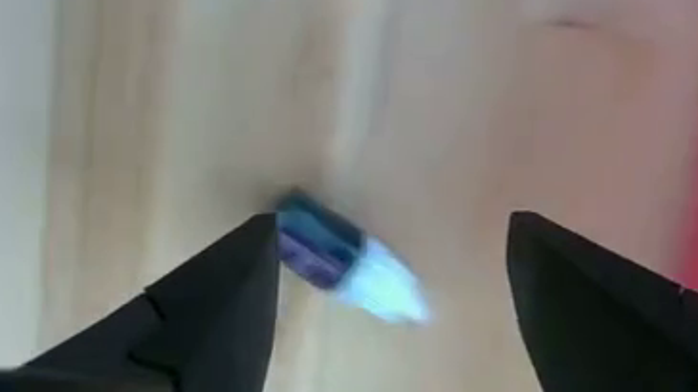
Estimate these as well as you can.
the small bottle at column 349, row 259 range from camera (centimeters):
16
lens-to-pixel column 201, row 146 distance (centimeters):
16
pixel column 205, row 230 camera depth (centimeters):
17
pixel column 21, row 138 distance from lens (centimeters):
16
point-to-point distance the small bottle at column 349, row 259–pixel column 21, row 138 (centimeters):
9
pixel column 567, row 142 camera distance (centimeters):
17
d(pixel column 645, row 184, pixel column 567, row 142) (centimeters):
3
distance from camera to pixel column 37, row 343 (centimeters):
17
